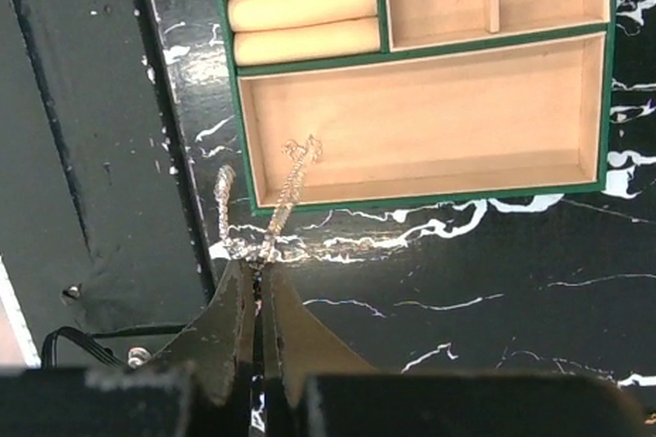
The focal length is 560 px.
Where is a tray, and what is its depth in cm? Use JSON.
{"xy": [457, 123], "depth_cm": 25.2}
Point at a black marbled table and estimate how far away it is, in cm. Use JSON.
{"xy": [485, 279], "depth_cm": 28.1}
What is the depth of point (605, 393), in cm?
3.3
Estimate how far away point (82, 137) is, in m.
0.289
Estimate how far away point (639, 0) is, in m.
0.226
